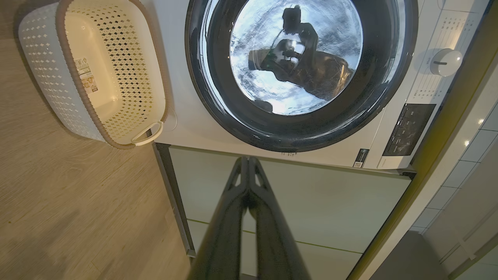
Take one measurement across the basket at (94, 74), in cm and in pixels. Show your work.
True span ≈ 25.0 cm
Edge pixels: (44, 95), (156, 49)
Apparent span = √((156 - 44)² + (95 - 49)²) = 121 px
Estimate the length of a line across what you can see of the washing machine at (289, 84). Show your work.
True span ≈ 70.7 cm
Edge pixels: (170, 84), (450, 84)
Apparent span = 450 - 170 = 280 px
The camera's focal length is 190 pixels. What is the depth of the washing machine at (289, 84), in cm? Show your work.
Depth = focal length · true span / apparent span = 190 · 70.7 / 280 = 48.0 cm
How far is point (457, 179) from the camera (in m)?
1.129
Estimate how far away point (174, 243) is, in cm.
97.8
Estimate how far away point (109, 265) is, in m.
0.565
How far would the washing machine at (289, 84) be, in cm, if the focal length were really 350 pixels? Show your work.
Depth = focal length · true span / apparent span = 350 · 70.7 / 280 = 88.4 cm
